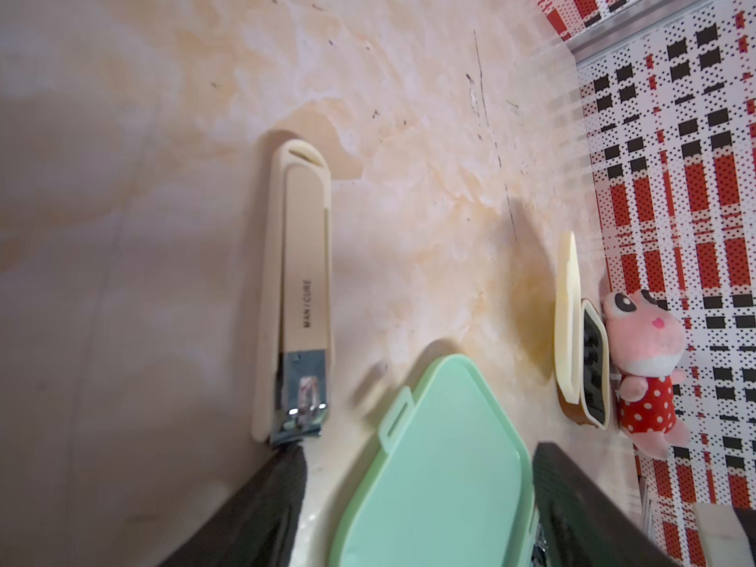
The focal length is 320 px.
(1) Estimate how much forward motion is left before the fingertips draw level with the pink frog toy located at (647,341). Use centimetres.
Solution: About 26.5 cm
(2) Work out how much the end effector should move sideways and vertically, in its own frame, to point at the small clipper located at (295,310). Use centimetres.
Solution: Left by 3.6 cm, up by 3.8 cm
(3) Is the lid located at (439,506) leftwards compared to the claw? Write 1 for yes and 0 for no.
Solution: 0
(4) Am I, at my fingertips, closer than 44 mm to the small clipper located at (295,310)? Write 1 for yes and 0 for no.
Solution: 0
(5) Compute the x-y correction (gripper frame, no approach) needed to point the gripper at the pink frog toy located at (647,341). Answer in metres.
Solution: Right by 0.294 m, down by 0.159 m
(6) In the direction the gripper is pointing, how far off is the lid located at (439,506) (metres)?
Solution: About 0.023 m
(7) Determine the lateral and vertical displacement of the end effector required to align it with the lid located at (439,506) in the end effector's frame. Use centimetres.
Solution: Right by 1.1 cm, down by 6.2 cm
